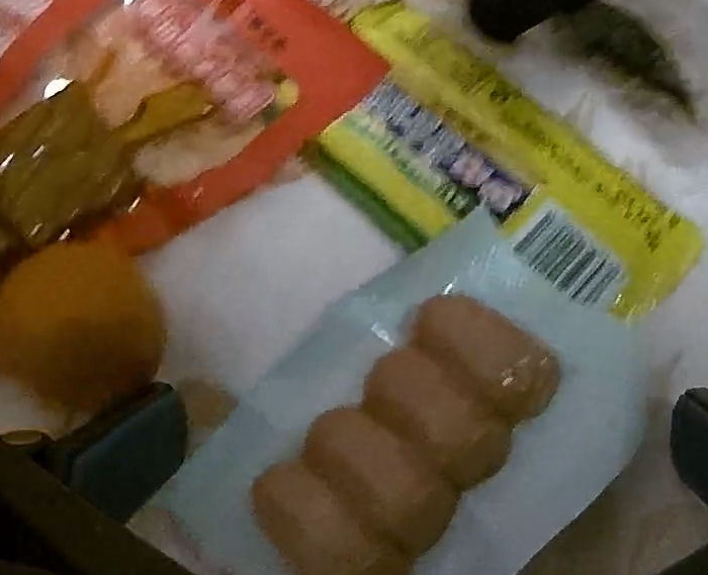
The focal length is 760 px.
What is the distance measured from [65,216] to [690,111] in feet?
0.543

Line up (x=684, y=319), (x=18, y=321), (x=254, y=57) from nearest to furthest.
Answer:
1. (x=18, y=321)
2. (x=684, y=319)
3. (x=254, y=57)

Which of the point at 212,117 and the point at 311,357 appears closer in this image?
the point at 311,357

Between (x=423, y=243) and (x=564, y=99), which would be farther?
(x=564, y=99)

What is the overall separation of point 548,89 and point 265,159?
0.257 ft

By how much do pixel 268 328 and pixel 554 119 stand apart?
85mm

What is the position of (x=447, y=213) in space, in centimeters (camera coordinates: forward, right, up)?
(16.4, 2.0, 1.6)

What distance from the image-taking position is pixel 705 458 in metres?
0.117

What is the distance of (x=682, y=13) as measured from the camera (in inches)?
8.43

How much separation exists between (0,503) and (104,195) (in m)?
0.095

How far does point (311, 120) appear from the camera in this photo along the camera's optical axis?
175 millimetres

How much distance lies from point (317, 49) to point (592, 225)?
3.10 inches

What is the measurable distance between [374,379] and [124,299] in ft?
0.165

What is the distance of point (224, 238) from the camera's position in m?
0.170

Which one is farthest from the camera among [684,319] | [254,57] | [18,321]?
[254,57]

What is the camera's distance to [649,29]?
209mm

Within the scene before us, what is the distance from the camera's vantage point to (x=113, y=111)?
17.3cm

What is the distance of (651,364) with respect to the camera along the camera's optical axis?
153 mm

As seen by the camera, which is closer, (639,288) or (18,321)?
(18,321)

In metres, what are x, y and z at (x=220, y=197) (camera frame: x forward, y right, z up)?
(0.171, -0.031, 0.020)

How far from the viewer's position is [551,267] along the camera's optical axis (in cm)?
15.8

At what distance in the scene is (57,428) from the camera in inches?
5.75

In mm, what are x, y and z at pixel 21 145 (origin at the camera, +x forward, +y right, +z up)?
(166, -80, 32)
